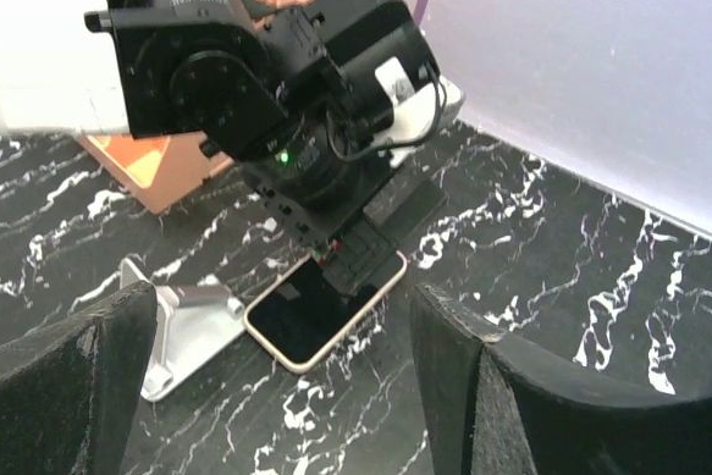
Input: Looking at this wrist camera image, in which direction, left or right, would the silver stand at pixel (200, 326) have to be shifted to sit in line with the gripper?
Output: Right.
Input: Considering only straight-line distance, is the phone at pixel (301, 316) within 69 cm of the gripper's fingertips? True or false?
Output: True.
